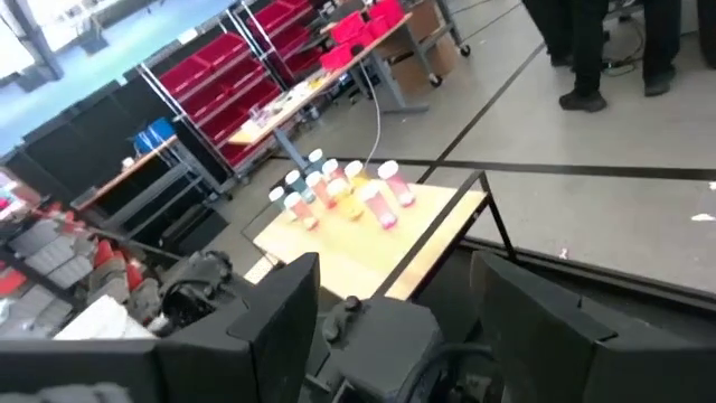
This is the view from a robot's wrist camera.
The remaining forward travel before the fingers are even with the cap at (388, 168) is 36 cm.
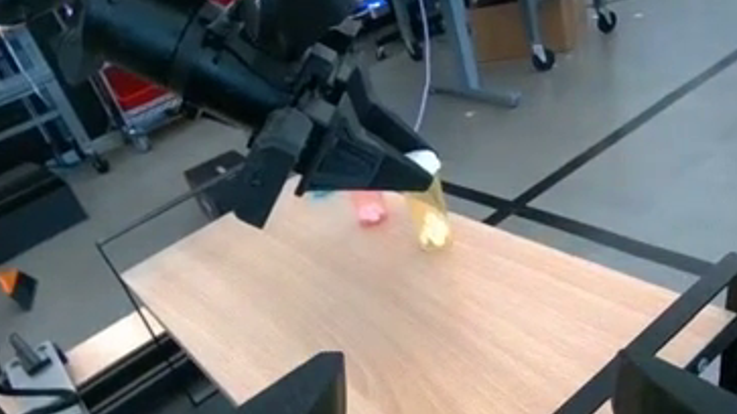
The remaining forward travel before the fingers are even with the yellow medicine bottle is 32 cm.
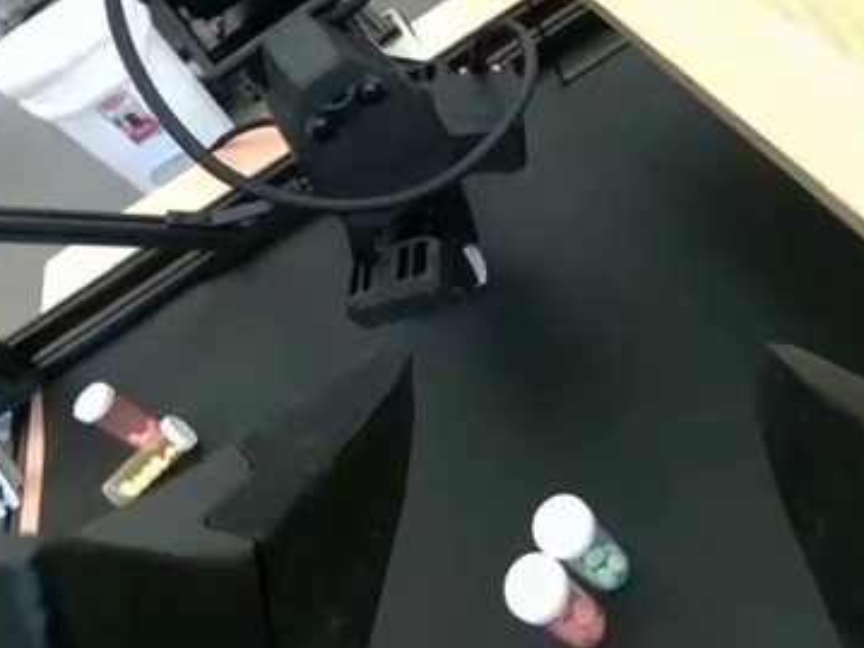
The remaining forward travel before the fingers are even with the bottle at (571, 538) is 16 cm.
